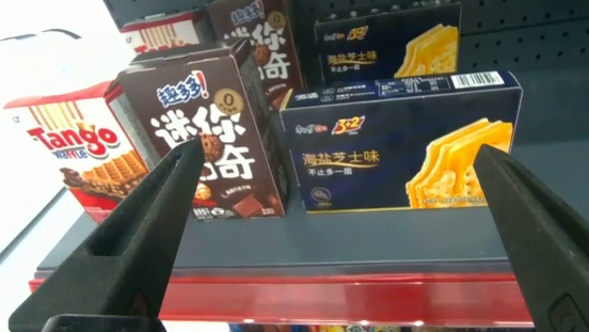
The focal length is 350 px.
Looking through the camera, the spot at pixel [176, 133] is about 26.9 cm away.
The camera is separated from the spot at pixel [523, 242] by 9.3 cm.
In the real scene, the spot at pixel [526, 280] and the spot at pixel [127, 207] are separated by 10.9 cm, point to point.
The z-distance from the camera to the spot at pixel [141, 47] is 42.7 cm.
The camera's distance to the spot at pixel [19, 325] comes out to 6.5 cm.
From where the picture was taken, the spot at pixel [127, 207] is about 9.4 cm away.
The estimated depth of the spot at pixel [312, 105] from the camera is 24.9 cm.
